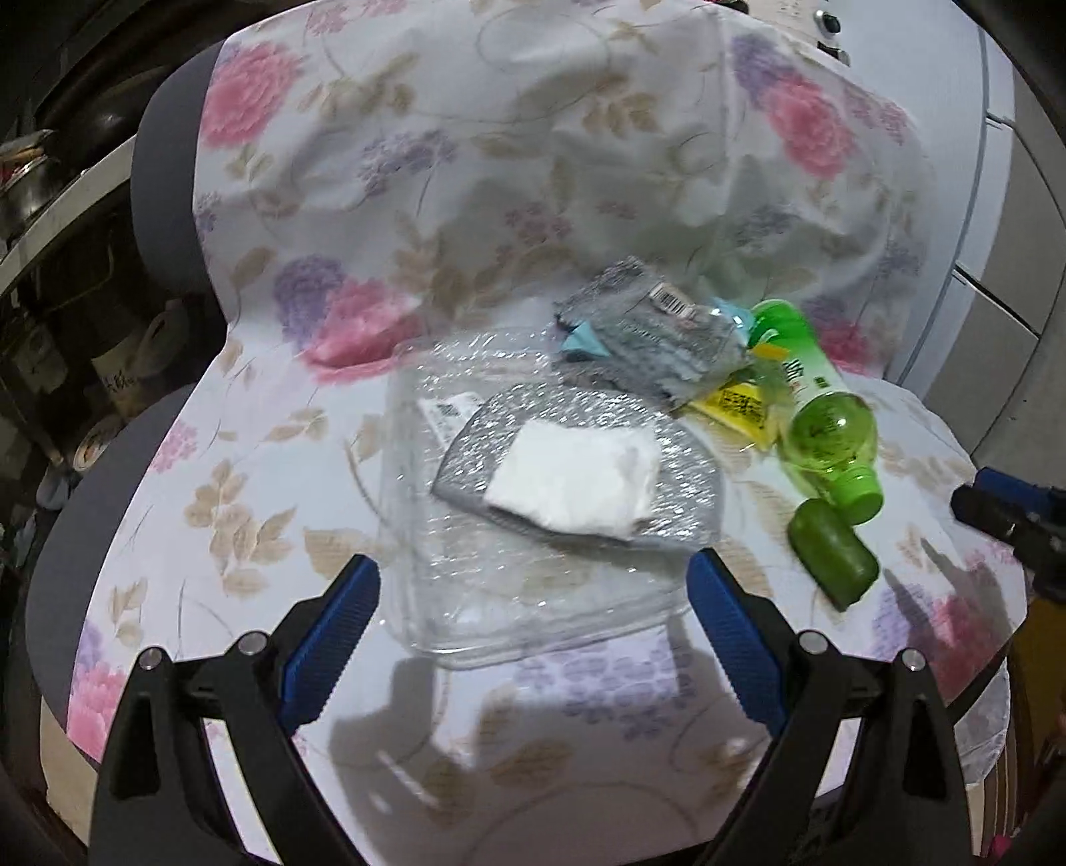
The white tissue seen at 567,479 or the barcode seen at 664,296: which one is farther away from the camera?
the barcode
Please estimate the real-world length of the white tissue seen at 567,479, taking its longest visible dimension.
about 7.1 cm
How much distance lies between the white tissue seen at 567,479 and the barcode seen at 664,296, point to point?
about 20.5 cm
